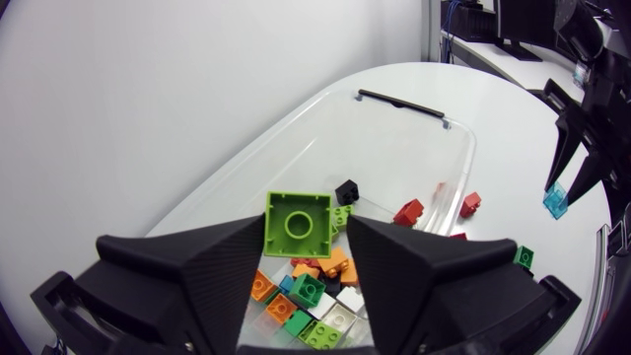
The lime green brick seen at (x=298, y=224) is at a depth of 4.4 inches.
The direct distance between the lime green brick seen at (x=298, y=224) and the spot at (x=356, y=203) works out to 10.2 inches.
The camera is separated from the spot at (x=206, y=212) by 7.5 inches.
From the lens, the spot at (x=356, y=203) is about 13.9 inches away.
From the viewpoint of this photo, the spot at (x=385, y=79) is 24.9 inches away.
